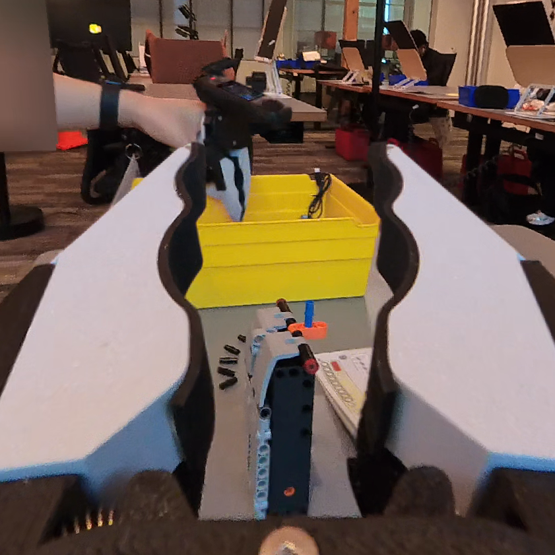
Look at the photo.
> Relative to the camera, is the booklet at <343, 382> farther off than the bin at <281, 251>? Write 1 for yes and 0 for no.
0
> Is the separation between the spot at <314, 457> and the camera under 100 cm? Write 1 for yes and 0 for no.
1
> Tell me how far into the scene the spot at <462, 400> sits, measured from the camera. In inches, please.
2.8
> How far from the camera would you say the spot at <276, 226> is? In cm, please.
56.0
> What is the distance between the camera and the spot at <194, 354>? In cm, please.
7.9
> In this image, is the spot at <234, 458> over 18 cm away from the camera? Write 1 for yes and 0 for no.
1
